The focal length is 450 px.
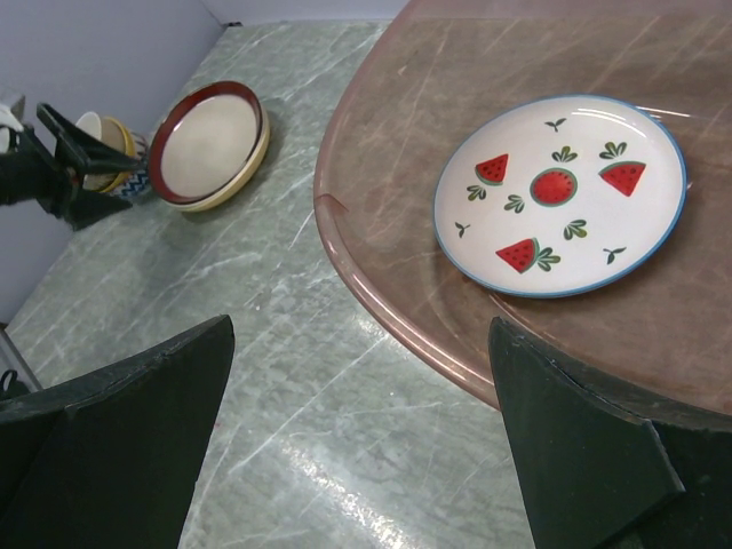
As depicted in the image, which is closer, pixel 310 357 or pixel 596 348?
pixel 596 348

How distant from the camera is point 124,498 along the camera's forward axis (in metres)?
0.087

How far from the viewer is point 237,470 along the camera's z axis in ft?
1.423

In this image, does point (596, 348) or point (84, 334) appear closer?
point (596, 348)

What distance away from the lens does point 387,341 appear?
42.2cm

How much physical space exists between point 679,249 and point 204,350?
35.7cm

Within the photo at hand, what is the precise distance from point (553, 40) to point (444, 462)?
1.425 feet

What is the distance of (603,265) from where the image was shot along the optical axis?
1.145 ft

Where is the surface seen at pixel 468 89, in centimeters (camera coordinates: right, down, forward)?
(9.8, -19.2, 47.1)

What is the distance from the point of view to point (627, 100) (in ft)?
1.375

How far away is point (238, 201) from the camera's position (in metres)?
0.624

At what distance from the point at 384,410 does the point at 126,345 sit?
1.307 feet

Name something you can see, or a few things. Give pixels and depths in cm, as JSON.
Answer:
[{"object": "plastic bin", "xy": [378, 287], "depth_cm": 26.6}, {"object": "yellowish plate", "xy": [246, 172], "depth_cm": 59.8}]

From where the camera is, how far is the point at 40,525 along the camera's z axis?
0.229 ft

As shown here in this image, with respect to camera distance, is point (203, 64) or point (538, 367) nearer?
point (538, 367)

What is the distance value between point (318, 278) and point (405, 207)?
122mm

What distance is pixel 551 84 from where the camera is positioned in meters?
0.466

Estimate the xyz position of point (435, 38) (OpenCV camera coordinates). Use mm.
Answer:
(57, -219, 418)
